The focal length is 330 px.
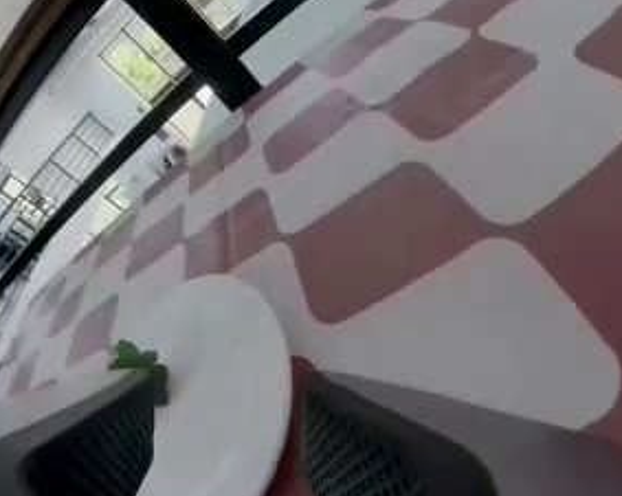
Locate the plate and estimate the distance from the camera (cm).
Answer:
(207,411), 14.4 cm

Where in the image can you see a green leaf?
(137,358)

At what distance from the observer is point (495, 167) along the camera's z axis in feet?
0.455

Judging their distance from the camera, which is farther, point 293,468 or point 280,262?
point 280,262

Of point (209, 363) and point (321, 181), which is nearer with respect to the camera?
point (209, 363)

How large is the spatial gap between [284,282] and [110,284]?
23.0 cm

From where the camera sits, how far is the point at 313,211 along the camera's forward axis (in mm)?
192

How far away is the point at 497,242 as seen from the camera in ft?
0.405

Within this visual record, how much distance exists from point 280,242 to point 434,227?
3.40 inches

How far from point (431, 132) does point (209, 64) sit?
1.113 feet

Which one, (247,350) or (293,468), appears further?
(247,350)

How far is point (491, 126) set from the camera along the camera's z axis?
0.150m

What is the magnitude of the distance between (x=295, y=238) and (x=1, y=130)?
20.01 inches

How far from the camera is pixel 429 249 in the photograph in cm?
13.9

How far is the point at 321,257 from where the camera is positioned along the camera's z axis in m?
0.169

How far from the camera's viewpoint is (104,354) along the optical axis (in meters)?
0.234

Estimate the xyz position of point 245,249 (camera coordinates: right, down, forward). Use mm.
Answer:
(-41, 1, 208)

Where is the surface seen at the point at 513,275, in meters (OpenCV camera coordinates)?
(0.071, 0.011, 0.114)

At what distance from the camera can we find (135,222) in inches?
14.10
